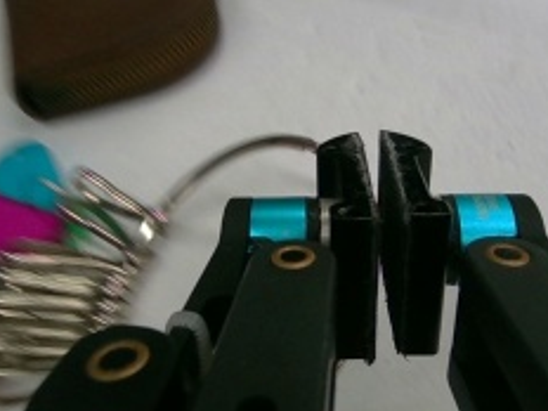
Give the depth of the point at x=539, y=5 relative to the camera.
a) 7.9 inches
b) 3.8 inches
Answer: a
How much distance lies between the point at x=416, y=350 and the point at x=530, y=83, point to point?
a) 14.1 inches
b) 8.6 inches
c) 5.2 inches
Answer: c
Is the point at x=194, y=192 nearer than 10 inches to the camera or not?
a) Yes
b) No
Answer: a
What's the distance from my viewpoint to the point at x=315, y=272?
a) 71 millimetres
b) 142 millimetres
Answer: a
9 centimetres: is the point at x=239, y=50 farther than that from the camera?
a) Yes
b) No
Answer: a
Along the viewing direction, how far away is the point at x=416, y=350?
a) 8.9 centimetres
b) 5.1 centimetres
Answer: a
